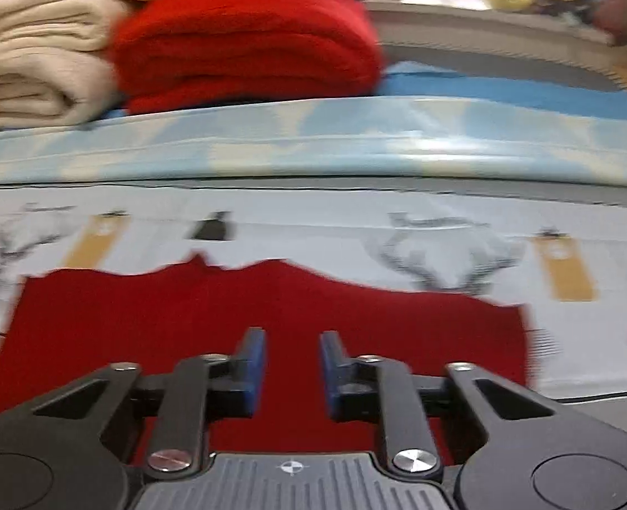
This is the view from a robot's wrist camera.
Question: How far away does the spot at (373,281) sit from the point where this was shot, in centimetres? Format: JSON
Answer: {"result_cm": 43.7}

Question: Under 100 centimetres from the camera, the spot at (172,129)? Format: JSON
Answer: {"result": true}

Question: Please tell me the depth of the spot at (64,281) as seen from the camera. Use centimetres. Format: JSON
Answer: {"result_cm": 41.6}

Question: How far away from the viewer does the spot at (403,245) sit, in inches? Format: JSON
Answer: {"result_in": 18.8}

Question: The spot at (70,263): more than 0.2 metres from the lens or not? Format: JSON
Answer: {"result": true}

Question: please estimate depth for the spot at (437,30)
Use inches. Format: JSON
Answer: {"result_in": 42.1}

